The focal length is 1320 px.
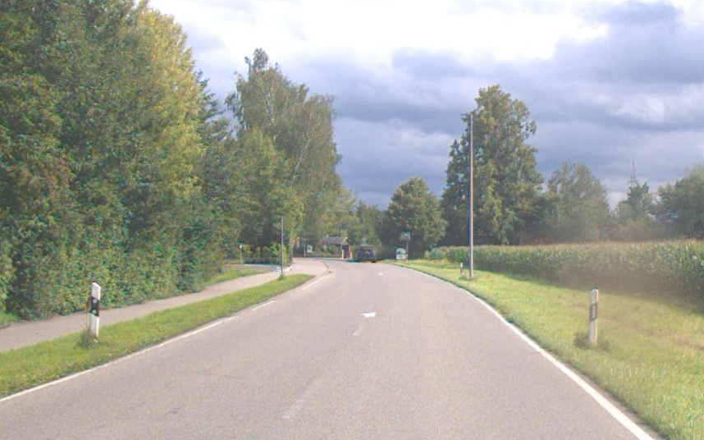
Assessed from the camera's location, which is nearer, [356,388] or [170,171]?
[356,388]

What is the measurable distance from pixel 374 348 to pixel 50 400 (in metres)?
7.56

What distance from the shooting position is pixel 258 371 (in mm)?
17004

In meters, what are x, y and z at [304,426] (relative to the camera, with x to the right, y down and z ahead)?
(-0.41, 1.70, 11.48)

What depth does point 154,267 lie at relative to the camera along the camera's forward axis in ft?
163

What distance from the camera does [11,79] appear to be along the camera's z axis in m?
29.2

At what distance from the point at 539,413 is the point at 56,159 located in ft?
65.5

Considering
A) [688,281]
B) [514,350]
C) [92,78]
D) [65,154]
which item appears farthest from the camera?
[688,281]

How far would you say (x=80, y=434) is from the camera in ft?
36.7

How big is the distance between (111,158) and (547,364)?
2145 centimetres

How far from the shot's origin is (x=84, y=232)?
36.9 meters

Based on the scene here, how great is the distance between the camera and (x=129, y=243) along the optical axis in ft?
143

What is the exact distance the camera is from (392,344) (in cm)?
2180

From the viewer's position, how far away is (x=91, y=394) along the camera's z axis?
573 inches

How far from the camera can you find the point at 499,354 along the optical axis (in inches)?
782

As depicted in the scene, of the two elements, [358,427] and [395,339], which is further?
[395,339]

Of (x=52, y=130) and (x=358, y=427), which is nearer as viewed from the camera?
(x=358, y=427)

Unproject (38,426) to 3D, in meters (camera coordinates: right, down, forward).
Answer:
(-2.73, 1.73, 11.88)

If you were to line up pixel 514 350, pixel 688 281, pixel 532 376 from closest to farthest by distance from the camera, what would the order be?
1. pixel 532 376
2. pixel 514 350
3. pixel 688 281

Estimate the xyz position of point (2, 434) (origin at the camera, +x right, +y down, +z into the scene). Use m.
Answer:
(-2.88, 1.70, 11.25)

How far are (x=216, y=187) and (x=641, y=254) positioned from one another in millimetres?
19903

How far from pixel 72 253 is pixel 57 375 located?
20.8 metres

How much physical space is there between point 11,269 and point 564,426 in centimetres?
2265
